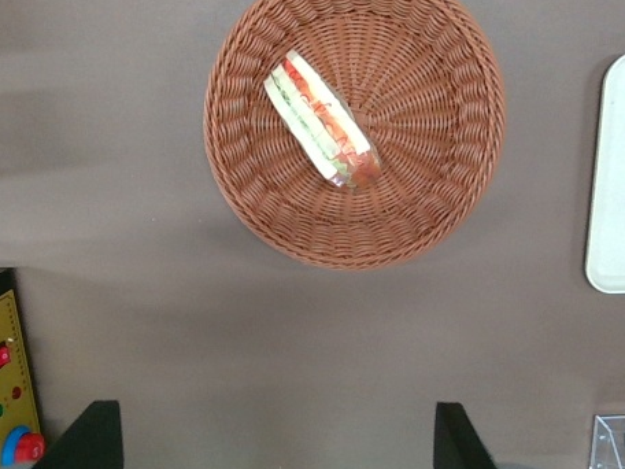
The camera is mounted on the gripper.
Input: What distance is pixel (191, 460) from the camera at? Round it. Tell me briefly.
Output: About 27 inches.
Input: Between pixel (232, 375) and pixel (15, 220), how far is it? Round it. Tell me briefly.
Output: approx 12 inches
Input: What is the depth value of pixel (418, 455)? Round it. Answer in a sentence.
Output: The depth is 27 inches.
Input: Need the farther of pixel (100, 376) and pixel (479, 65) from the camera. Answer in a sentence.
Output: Pixel (100, 376) is the more distant one.
Input: For this image, determine the depth of pixel (15, 220). Round it. Answer in a sentence.
Output: The depth is 24 inches.
Input: Estimate the camera's range to pixel (232, 375). Round it. Tell me briefly.
Output: Roughly 26 inches.
